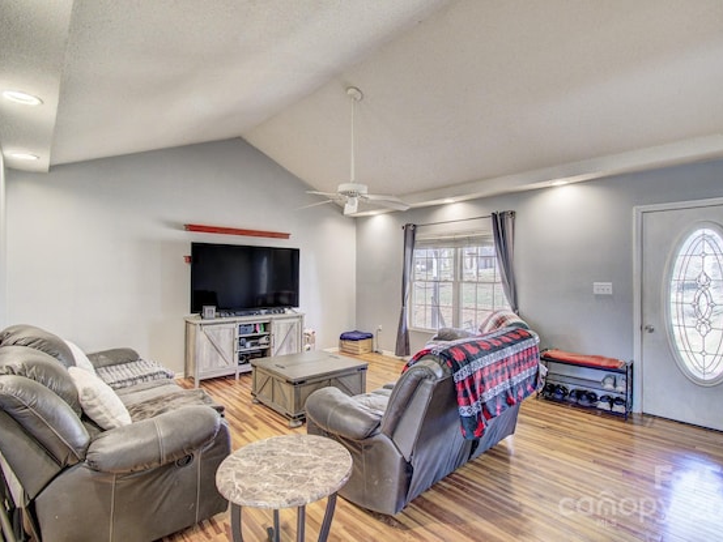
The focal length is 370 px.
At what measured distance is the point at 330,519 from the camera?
1706mm

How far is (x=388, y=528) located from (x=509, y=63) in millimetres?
3535

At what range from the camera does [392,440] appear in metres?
2.18

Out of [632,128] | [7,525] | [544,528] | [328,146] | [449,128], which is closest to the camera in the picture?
[7,525]

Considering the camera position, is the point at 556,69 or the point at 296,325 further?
the point at 296,325

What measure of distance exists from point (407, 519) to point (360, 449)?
1.65 feet

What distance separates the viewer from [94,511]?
1.88 metres

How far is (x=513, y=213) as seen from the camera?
4862 mm

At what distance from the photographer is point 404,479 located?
2226 millimetres

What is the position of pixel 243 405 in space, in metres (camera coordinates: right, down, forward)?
(-1.30, 1.49, 4.18)

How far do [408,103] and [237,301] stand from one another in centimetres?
351

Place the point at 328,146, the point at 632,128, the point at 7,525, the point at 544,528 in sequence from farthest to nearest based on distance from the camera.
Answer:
the point at 328,146 > the point at 632,128 > the point at 544,528 > the point at 7,525

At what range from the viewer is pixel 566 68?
9.78 feet

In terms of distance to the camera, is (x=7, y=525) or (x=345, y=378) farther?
(x=345, y=378)

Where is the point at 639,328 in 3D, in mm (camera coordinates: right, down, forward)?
(2963, 612, 3889)

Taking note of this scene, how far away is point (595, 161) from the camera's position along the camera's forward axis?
3949 mm

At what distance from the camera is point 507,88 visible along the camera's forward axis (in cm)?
333

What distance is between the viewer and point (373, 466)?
2.26 metres

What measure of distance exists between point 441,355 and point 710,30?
2.83 metres

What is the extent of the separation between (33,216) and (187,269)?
169cm

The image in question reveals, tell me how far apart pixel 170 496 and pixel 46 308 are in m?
3.46

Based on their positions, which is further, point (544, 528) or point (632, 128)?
point (632, 128)

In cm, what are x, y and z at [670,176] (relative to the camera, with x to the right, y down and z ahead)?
(313, -95, 370)
